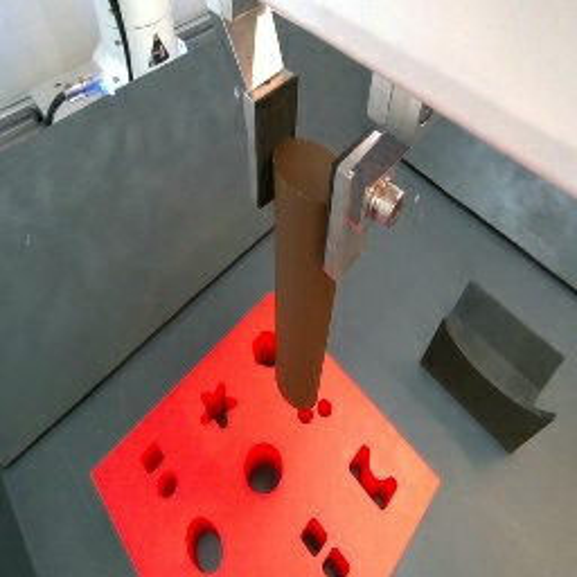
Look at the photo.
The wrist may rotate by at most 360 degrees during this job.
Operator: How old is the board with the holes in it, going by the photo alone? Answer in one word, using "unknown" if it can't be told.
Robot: Unknown
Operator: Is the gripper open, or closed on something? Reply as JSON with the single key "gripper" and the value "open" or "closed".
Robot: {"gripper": "closed"}
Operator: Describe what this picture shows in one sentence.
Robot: A robot gripper holds a long brown piece upright above a red board with variously shaped holes, with a dark curved block lying on the grey surface to the right.
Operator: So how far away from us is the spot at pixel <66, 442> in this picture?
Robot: 38.3 centimeters.
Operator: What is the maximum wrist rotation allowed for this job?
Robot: The maximum wrist rotation is 360 degrees.
